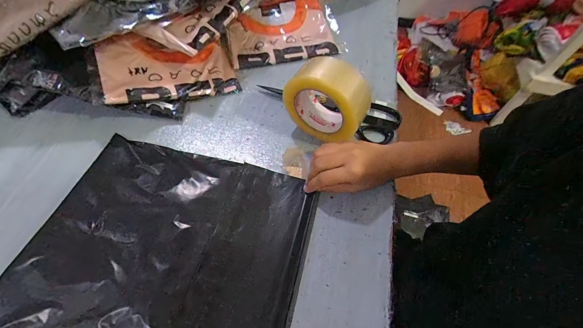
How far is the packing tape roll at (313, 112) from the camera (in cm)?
40.2
